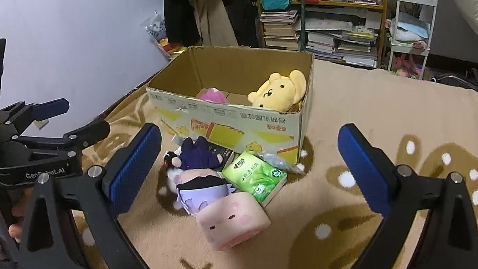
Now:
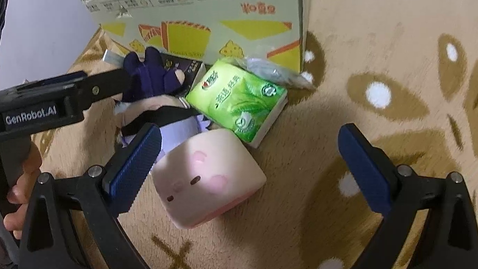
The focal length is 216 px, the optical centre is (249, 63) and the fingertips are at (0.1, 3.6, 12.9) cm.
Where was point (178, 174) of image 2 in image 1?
[220, 214]
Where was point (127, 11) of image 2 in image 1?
[186, 109]
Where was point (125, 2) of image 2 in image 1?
[188, 104]
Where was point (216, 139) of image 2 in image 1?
[245, 196]
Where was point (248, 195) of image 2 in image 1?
[260, 230]
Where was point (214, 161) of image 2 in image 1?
[243, 208]
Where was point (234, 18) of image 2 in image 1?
[260, 130]
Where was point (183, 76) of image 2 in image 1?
[221, 158]
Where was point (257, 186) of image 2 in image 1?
[265, 225]
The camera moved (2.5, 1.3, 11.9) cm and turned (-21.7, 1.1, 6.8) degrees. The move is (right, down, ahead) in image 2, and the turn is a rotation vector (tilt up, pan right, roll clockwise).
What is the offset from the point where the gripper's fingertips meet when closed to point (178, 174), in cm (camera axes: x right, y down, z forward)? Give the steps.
In image 1: (220, 214)
Lens distortion: too large to triangulate
Depth by eye ~ 11.9 cm
Right of the camera ~ -4.5 cm
Down from the camera ~ 7.1 cm
From the fingertips = (right, down, depth) - fingertips = (-4.5, 7.1, 11.9) - (0.1, 3.6, 12.9) = (-4.6, 3.5, -1.0) cm
Between the fingers? no
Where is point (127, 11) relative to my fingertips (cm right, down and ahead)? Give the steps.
In image 1: (186, 109)
Lens distortion: too large to triangulate
Depth by eye ~ 18.4 cm
Right of the camera ~ -12.1 cm
Down from the camera ~ -5.2 cm
From the fingertips = (right, down, depth) - fingertips = (-12.1, -5.2, 18.4) - (0.1, 3.6, 12.9) = (-12.2, -8.8, 5.5) cm
Between the fingers? no
